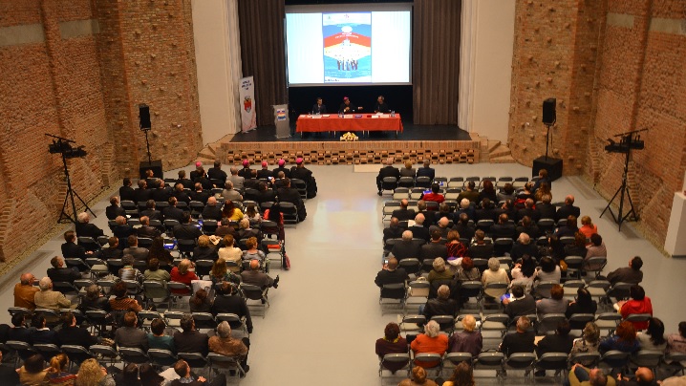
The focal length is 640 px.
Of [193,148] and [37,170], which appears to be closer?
[37,170]

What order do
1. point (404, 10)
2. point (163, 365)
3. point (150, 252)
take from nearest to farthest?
point (163, 365) → point (150, 252) → point (404, 10)

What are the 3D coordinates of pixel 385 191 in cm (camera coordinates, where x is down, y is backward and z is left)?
(-4, -1642, -110)

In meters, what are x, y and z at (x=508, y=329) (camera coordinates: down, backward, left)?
(1.97, -9.19, -2.40)

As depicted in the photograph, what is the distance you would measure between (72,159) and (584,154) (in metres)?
13.6

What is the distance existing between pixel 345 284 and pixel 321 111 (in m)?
9.71

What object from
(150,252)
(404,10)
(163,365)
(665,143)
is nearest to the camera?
(163,365)

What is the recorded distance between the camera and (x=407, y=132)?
20.5 m

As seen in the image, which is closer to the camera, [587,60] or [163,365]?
[163,365]

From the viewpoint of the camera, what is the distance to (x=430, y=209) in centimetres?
1355

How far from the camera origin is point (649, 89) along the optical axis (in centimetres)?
1397

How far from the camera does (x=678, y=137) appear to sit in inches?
496

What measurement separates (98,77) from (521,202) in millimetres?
11672

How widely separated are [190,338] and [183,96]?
38.8 feet

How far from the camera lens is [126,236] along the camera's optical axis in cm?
1211

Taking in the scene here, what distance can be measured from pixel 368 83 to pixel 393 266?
11.9 metres

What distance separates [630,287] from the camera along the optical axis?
9.62 metres

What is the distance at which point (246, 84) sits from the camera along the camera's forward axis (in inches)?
811

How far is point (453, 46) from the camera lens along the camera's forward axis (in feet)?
68.3

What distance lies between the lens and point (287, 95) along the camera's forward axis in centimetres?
2150

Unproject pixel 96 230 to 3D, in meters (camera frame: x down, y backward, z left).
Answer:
(0.73, -12.34, 4.78)

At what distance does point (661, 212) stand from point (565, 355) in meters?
6.70

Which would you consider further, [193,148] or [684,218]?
[193,148]
